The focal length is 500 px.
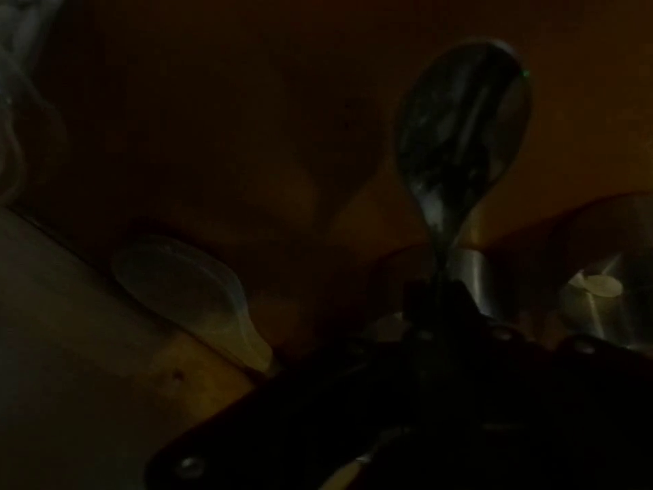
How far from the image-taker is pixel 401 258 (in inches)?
8.54

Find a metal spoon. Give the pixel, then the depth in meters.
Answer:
(464, 122), 0.128 meters

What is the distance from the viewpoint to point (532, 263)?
0.21 m

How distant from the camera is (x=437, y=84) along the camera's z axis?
127mm

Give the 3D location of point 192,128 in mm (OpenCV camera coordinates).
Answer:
(-48, -42, 181)

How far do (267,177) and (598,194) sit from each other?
123 mm

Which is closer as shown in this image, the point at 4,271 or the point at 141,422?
the point at 4,271

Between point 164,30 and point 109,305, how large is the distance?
15.4 centimetres

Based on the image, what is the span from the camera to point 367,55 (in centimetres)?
15.0

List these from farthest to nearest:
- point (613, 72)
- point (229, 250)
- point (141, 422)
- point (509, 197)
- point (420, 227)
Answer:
point (141, 422)
point (229, 250)
point (420, 227)
point (509, 197)
point (613, 72)

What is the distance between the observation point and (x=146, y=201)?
0.706 feet

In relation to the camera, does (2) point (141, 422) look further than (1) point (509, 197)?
Yes

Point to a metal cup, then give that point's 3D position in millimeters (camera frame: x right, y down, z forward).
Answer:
(651, 286), at (133, 17, 199)

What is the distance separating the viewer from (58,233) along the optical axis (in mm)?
239

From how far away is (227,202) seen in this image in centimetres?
20.9

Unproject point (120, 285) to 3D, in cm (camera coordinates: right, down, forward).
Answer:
(-10.7, 2.1, 26.6)

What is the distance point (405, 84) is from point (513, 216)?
7.2cm

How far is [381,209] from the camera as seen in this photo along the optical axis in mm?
200

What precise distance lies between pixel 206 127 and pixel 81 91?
4.3 centimetres
